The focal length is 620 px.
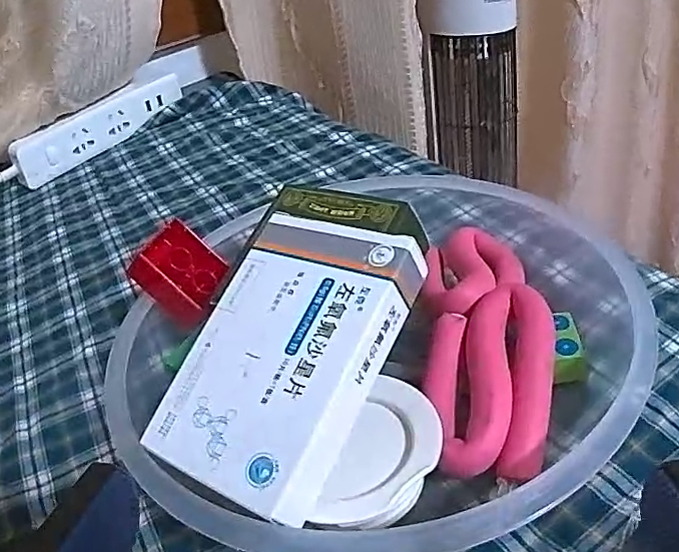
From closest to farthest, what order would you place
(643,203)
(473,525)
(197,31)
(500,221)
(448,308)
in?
(473,525)
(448,308)
(500,221)
(197,31)
(643,203)

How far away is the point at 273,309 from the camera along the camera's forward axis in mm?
209

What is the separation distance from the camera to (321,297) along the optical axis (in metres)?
0.203

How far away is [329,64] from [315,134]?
8.87 inches

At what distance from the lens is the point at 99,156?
55.3cm

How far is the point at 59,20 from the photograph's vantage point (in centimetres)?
46.6

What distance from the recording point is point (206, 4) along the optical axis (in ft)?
2.168

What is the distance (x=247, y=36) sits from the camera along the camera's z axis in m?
0.654

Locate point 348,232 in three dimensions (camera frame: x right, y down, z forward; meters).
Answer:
(0.003, -0.015, 0.216)

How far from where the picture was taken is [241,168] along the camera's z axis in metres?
0.465

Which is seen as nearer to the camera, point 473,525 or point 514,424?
point 473,525

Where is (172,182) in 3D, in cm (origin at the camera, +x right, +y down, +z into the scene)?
(-13.1, -7.3, 46.9)

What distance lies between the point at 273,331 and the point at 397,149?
0.271m

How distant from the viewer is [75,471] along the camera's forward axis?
0.802ft

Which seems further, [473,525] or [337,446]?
[337,446]

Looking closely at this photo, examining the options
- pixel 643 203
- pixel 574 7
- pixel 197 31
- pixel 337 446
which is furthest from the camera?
pixel 643 203

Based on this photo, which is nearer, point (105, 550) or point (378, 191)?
point (105, 550)

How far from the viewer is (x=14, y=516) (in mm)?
225

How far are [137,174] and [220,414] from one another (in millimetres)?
354

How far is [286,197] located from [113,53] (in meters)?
0.355

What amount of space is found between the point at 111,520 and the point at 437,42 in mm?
654

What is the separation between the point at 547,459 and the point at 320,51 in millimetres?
568

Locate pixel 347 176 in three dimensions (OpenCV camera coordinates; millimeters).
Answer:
(5, -68, 420)
